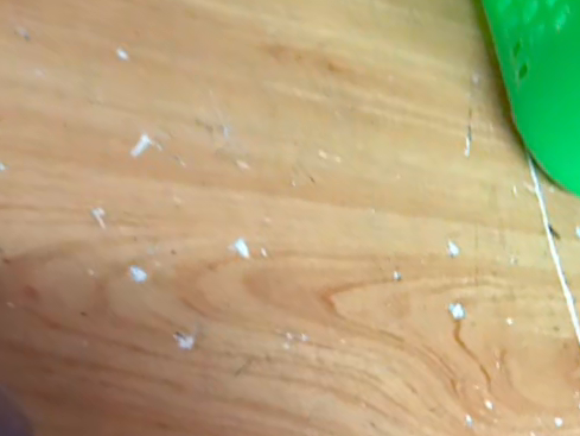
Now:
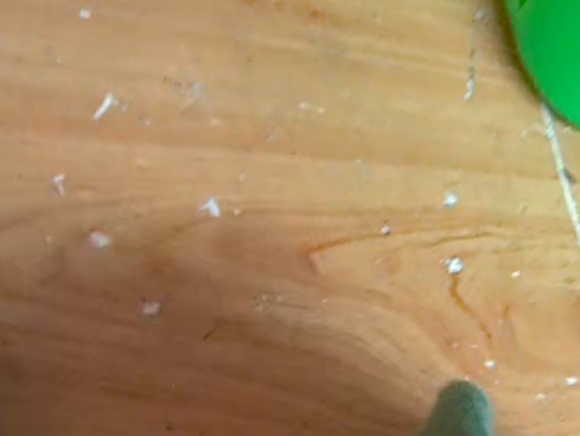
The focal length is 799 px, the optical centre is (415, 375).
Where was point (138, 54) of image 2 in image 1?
[172, 96]
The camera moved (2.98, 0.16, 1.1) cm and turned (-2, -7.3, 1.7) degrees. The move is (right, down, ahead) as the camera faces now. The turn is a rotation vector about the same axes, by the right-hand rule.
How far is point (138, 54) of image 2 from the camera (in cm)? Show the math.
Same point in image 1: (172, 96)
Lens distortion: small, but non-square pixels can throw off triangulation
Estimated depth ≈ 19.4 cm
